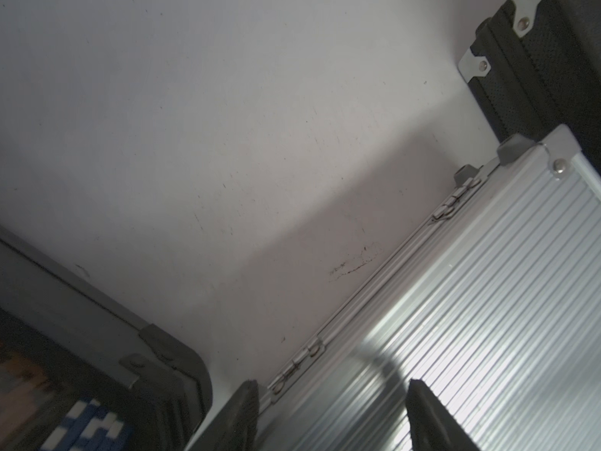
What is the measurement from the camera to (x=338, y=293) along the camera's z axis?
154 millimetres

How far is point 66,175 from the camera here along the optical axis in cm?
14.7

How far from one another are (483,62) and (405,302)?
0.17 meters

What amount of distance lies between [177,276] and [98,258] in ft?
0.14

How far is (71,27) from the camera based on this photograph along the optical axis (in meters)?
0.16

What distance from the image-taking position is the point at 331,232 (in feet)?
0.52

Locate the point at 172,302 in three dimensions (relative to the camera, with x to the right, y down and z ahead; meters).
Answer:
(-0.070, 0.040, 0.143)

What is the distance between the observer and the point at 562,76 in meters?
0.14

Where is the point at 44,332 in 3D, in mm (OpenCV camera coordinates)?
(-86, 34, 88)

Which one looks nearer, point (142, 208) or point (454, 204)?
point (454, 204)

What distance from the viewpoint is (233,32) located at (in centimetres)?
16.9

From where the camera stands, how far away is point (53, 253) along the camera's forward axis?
0.461ft

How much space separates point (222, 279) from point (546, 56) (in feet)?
0.72

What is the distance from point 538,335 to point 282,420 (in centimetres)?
11.3

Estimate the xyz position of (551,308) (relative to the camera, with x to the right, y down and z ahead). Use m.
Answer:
(0.110, 0.034, 0.108)

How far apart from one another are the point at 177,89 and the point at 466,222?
17.4 cm

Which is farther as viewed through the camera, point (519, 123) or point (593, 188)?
point (519, 123)

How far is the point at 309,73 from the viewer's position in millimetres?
172

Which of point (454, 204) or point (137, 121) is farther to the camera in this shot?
point (137, 121)

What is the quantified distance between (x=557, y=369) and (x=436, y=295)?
67 millimetres

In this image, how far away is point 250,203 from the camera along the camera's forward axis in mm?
156
